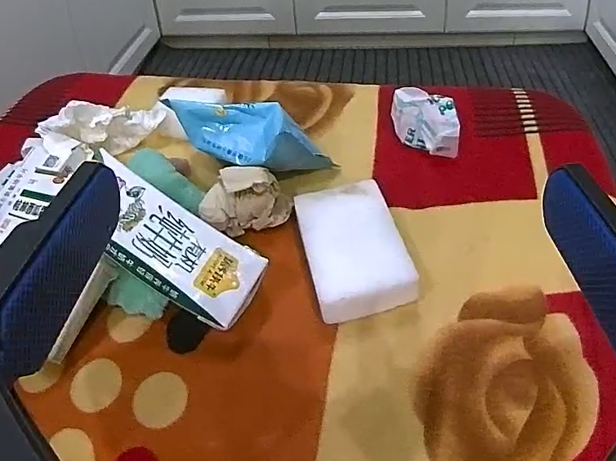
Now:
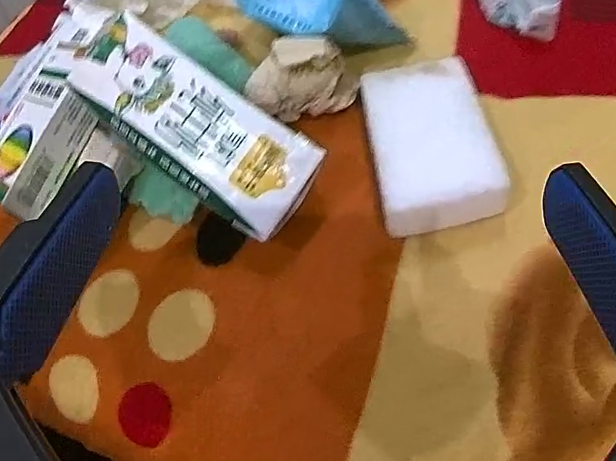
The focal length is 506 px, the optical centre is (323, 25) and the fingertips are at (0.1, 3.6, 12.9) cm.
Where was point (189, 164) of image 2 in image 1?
[161, 270]
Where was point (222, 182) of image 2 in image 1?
[188, 285]
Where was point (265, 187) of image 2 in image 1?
[222, 288]
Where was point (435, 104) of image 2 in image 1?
[355, 217]
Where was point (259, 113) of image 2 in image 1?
[212, 230]
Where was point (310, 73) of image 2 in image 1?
[252, 197]
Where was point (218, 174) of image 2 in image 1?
[184, 278]
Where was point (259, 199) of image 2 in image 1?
[218, 297]
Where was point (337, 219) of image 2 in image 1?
[280, 312]
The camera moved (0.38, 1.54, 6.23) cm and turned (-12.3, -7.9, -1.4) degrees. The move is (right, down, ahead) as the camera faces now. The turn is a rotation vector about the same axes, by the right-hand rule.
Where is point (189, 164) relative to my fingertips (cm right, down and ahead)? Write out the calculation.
In image 1: (161, 270)
Lens distortion: too large to triangulate
Estimated depth ≈ 20.8 cm
Right of the camera ≈ -5.8 cm
Down from the camera ≈ 6.0 cm
From the fingertips = (right, down, depth) - fingertips = (-5.8, 6.0, 20.8) - (0.1, 3.6, 12.9) = (-5.9, 2.4, 7.9) cm
Between the fingers? no
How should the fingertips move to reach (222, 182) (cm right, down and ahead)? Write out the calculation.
In image 1: (188, 285)
Lens distortion: too large to triangulate
Estimated depth ≈ 20.8 cm
Right of the camera ≈ -4.3 cm
Down from the camera ≈ 6.8 cm
From the fingertips = (right, down, depth) - fingertips = (-4.3, 6.8, 20.8) - (0.1, 3.6, 12.9) = (-4.4, 3.2, 7.9) cm
Between the fingers? no
